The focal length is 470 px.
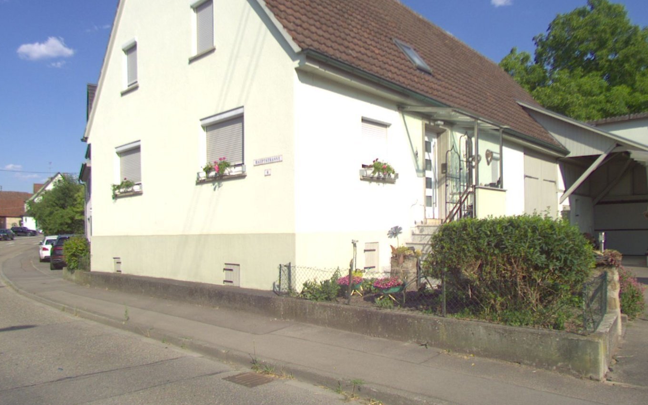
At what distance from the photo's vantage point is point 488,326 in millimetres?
6149

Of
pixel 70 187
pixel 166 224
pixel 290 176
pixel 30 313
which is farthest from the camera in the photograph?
pixel 70 187

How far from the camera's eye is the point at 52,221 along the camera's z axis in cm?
4312

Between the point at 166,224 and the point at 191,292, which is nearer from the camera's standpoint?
the point at 191,292

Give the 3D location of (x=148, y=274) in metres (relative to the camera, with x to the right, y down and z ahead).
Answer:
(-4.25, 1.69, 11.23)

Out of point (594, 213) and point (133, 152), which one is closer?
point (133, 152)

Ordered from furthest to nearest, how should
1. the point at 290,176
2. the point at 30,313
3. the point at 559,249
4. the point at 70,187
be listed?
1. the point at 70,187
2. the point at 30,313
3. the point at 290,176
4. the point at 559,249

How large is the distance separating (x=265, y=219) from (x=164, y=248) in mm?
3638

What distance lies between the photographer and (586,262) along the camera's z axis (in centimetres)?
531

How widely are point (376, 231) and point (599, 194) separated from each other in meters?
17.2

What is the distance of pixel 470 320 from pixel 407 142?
5711 mm

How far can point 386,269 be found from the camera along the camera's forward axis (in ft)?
32.1

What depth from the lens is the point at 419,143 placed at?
11112 millimetres

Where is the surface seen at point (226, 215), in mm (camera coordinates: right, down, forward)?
(-1931, 254, 9263)

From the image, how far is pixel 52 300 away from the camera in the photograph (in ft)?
47.5

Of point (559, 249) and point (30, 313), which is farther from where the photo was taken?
point (30, 313)

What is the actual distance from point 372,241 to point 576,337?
4.51 m

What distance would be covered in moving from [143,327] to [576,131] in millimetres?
16572

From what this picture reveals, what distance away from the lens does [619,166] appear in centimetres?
2184

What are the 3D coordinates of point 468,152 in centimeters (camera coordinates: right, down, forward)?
(384, -130, 1300)

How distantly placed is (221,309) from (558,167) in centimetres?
1535

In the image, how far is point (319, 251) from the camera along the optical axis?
27.5ft

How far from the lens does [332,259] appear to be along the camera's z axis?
8.58 metres
